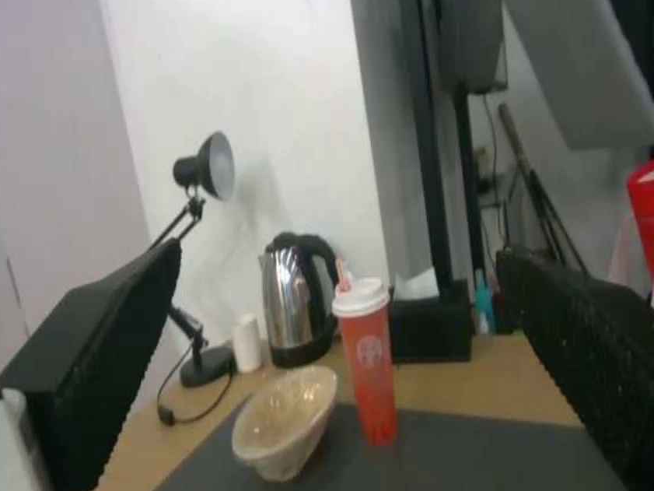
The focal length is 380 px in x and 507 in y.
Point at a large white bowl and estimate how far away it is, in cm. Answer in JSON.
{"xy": [278, 429], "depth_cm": 64.3}
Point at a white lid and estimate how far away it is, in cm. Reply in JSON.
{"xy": [366, 298], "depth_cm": 55.8}
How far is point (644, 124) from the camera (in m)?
1.36
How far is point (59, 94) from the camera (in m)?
1.13
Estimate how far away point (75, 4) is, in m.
1.15
